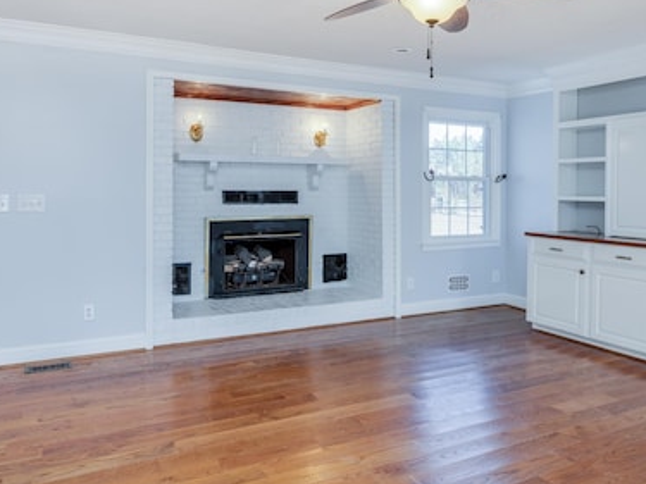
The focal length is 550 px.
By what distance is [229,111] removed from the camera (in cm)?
532

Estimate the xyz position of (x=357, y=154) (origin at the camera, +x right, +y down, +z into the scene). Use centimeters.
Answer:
(36, -93, 565)

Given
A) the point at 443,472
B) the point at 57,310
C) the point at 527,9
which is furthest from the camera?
the point at 57,310

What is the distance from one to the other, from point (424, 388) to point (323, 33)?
2.52 meters

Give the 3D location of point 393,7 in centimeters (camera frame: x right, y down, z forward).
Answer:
(43, -145, 326)

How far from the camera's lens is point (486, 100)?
224 inches

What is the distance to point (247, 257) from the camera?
5.49 meters

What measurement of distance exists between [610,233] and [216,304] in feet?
11.4

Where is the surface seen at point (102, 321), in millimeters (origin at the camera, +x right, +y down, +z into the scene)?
(-1652, 579, 4133)

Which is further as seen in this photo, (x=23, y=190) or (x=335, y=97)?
(x=335, y=97)

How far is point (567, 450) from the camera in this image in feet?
8.96

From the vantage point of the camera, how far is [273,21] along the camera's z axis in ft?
11.6

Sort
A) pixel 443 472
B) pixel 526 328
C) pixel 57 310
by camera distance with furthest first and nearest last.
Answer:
1. pixel 526 328
2. pixel 57 310
3. pixel 443 472

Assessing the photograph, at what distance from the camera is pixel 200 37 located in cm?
393

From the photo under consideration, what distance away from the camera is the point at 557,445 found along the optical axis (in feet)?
9.14

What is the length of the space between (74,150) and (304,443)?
8.63 feet

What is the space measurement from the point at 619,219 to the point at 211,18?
3.58 metres

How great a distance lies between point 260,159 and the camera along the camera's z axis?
5.11 m

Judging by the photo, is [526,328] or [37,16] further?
[526,328]

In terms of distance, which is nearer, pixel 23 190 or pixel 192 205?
pixel 23 190

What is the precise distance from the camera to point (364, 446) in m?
2.75

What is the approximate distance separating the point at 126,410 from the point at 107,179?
173cm

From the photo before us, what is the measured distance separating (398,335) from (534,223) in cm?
196
